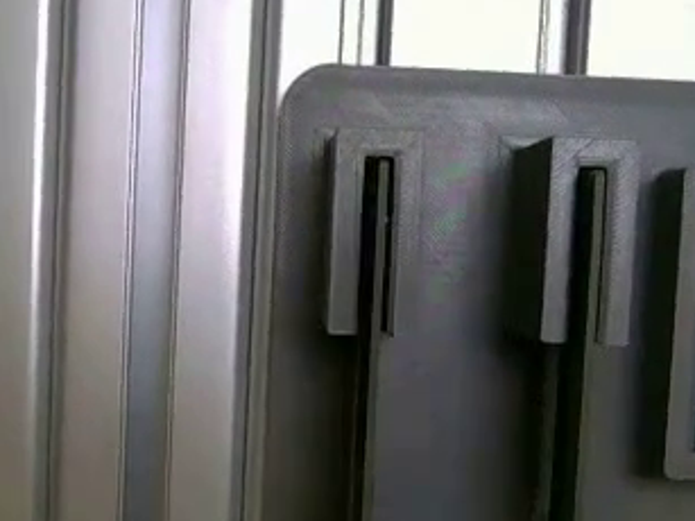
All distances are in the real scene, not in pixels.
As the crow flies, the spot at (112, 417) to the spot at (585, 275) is nine centimetres.
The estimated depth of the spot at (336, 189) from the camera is fifteen centimetres.
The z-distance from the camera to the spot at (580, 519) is sixteen centimetres.
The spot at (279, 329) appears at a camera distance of seventeen centimetres.
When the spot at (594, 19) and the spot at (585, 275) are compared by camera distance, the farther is the spot at (594, 19).
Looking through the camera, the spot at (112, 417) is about eighteen centimetres away.
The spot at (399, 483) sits seventeen centimetres from the camera.
